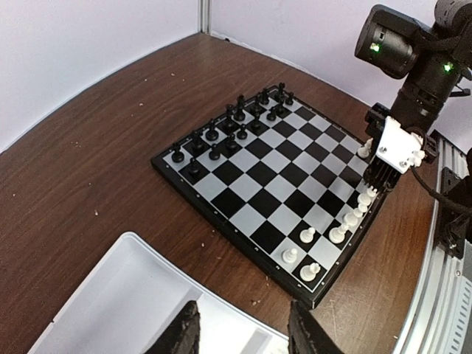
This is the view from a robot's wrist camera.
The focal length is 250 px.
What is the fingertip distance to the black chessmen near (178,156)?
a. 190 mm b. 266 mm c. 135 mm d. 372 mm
b
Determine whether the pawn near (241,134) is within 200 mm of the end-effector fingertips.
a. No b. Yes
a
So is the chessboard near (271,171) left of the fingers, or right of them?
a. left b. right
b
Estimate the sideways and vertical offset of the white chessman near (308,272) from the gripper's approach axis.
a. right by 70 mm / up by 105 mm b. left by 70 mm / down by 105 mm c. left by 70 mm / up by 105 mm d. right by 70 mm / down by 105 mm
d
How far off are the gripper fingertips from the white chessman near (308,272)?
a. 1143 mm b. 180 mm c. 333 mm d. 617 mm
b
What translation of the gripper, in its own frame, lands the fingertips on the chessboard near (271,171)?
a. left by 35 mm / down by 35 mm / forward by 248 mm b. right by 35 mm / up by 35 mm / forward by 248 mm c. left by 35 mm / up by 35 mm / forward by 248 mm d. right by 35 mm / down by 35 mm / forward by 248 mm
d
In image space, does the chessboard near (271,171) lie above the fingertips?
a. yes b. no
a
